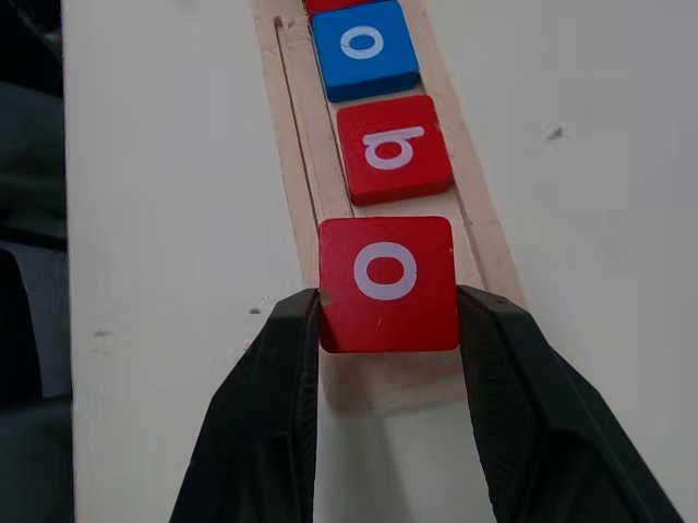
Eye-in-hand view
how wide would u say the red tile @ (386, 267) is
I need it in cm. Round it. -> Around 3 centimeters, I'd say.
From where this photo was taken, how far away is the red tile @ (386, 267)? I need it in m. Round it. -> 0.10 meters.
